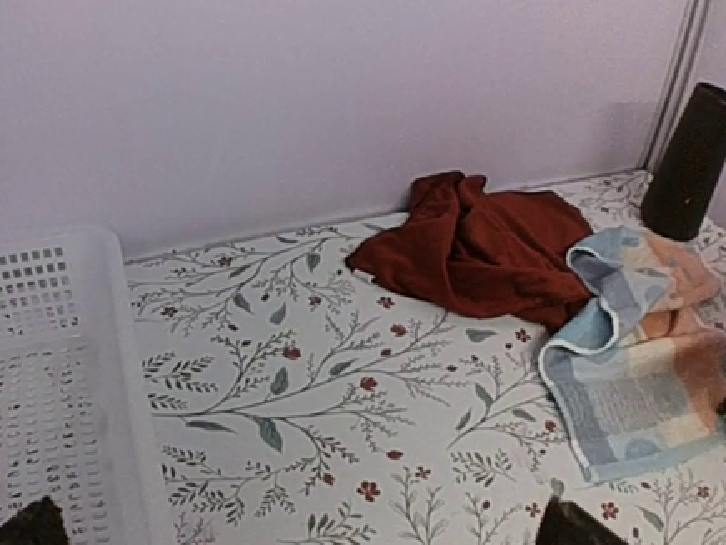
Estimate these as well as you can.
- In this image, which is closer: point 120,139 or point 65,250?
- Point 65,250.
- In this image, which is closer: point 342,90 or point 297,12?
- Point 297,12.
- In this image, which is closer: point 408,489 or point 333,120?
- Point 408,489.
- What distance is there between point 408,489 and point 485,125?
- Approx. 482 mm.
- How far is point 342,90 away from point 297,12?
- Approx. 106 mm.
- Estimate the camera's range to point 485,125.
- Approx. 714 mm.
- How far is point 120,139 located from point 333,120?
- Approx. 230 mm.
